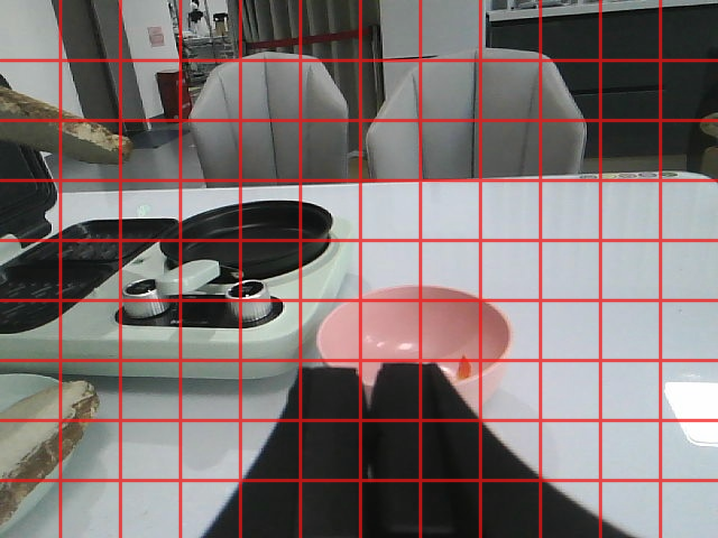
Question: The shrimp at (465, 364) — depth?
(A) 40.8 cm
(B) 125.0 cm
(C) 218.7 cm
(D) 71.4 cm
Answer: A

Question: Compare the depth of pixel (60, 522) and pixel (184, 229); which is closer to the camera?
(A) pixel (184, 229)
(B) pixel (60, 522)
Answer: B

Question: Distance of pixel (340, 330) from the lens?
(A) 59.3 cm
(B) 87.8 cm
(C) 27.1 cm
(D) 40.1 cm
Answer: D

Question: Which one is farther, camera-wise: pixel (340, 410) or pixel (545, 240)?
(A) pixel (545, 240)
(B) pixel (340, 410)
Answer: A

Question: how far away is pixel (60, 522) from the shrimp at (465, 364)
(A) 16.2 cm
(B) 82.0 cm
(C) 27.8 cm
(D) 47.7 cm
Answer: C

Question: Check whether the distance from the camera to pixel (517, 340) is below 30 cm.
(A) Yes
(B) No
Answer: B

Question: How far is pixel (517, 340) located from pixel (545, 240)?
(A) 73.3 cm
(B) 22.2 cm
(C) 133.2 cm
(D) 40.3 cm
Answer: B

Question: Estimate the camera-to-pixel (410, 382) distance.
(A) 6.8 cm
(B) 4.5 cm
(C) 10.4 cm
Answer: C

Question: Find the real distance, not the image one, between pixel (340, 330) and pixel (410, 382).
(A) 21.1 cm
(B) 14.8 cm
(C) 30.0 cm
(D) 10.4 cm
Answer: C

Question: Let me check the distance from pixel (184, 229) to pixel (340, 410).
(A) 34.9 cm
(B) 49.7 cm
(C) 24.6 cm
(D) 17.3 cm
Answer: B

